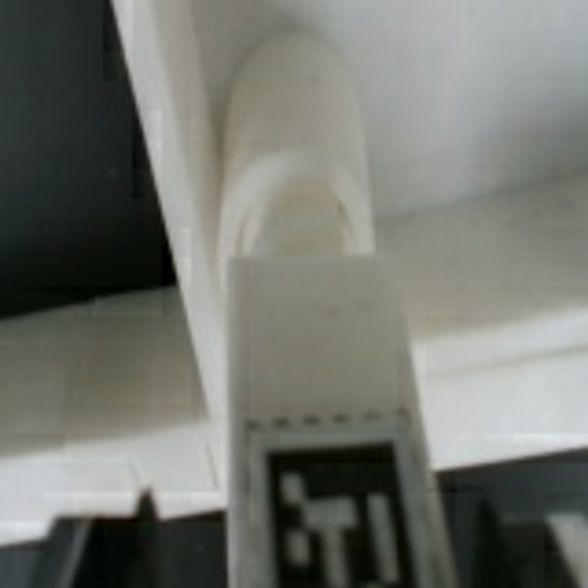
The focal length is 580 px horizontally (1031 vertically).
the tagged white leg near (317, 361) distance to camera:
79 mm
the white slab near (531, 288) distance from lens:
134 mm
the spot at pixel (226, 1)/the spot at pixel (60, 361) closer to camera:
The spot at pixel (226, 1)
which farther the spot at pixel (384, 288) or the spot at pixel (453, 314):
The spot at pixel (453, 314)
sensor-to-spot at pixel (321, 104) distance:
120 mm
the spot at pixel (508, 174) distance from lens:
146 mm
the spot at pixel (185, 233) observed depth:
117 mm
